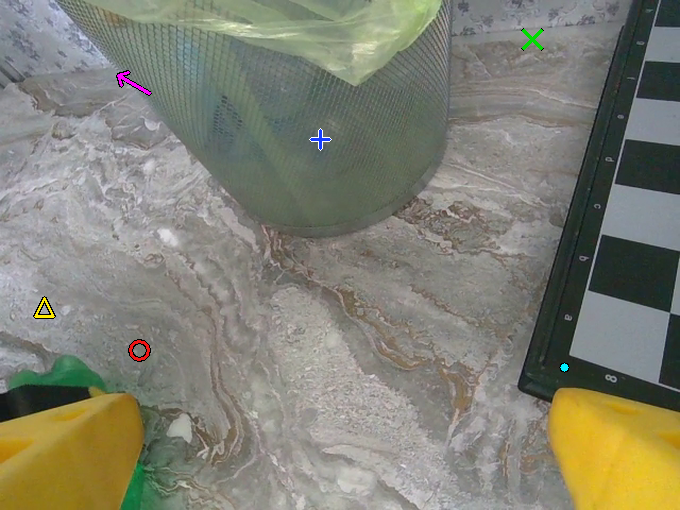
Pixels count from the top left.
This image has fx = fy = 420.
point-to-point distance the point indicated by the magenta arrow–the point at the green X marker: 53cm
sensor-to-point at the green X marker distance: 40cm
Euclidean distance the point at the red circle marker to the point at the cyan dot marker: 31cm
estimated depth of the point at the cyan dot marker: 22cm
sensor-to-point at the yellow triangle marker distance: 39cm
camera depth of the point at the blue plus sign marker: 25cm
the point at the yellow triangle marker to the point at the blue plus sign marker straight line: 33cm
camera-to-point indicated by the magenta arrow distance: 57cm
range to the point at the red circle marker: 34cm
